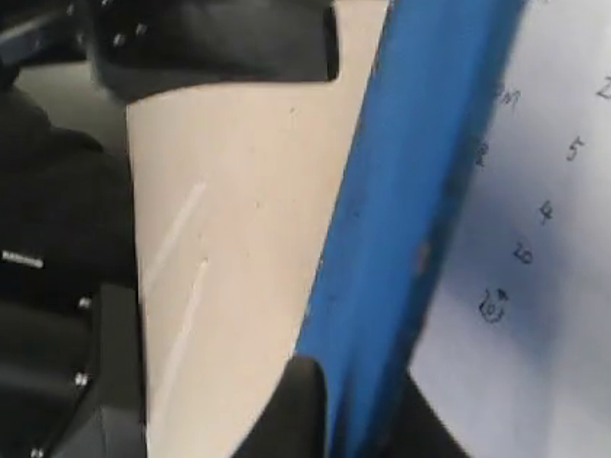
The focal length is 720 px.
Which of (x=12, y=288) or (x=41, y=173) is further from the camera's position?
(x=41, y=173)

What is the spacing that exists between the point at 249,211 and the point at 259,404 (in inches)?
4.83

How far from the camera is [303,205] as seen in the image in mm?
358

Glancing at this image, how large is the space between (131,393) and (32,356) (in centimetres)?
6.4

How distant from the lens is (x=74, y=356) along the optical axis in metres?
0.467

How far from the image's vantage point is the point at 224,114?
20.01 inches

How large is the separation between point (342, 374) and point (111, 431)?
374 mm

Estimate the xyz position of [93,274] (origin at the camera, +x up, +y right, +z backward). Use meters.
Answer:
(-0.032, -0.153, -0.531)

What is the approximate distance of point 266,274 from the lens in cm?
36.9

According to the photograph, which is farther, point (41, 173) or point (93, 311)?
point (41, 173)

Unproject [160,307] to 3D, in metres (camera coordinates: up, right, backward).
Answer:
(-0.053, -0.097, -0.489)

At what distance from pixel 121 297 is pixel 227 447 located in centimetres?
20.0

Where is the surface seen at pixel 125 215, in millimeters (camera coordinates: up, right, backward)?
(11, -149, -608)

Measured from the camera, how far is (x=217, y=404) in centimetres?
37.0

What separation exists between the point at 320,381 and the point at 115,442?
1.182ft

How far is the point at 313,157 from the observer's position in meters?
0.365

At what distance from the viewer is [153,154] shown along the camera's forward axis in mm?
637

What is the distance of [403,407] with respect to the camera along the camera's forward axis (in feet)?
0.314

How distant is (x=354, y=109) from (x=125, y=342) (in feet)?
0.789

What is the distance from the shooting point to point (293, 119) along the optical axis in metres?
0.401
